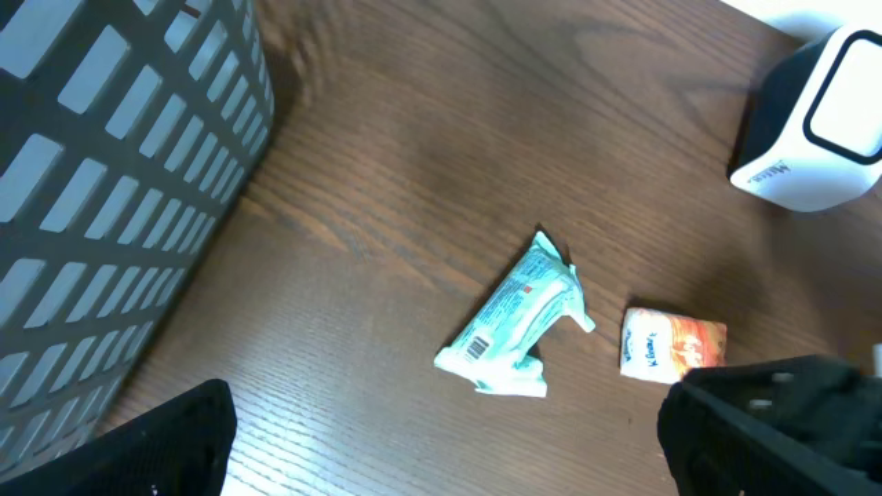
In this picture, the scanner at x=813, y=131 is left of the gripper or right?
right
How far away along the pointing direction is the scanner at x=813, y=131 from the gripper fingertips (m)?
0.262
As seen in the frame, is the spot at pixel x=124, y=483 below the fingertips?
yes
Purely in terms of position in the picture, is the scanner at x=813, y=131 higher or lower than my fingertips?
higher
